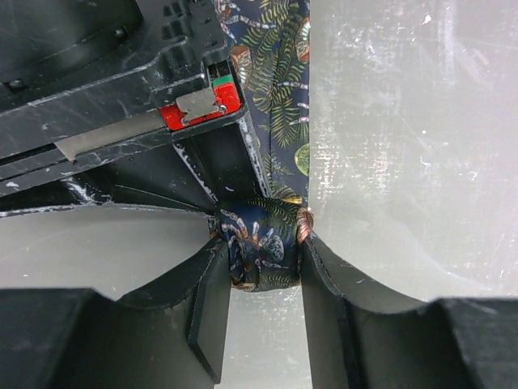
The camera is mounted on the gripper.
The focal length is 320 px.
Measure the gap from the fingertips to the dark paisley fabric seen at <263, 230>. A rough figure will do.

2 centimetres.

